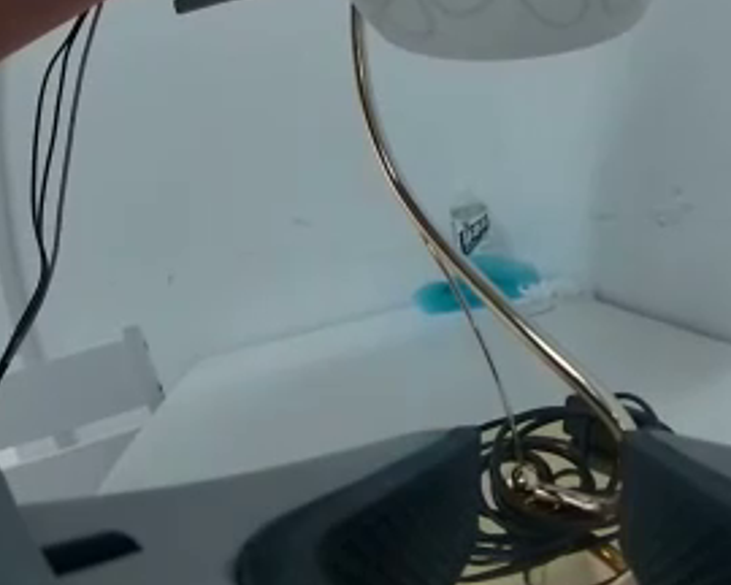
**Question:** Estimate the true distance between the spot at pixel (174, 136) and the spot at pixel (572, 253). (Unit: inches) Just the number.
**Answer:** 26.1

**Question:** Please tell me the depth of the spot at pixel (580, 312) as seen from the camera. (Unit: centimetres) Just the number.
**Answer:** 48.6

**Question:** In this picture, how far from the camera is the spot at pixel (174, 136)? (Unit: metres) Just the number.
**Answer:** 0.676

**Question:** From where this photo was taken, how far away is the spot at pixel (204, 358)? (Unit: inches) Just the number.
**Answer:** 29.2

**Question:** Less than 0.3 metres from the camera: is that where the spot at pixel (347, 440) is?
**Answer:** no

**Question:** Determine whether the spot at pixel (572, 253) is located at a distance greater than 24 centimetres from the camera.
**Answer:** yes

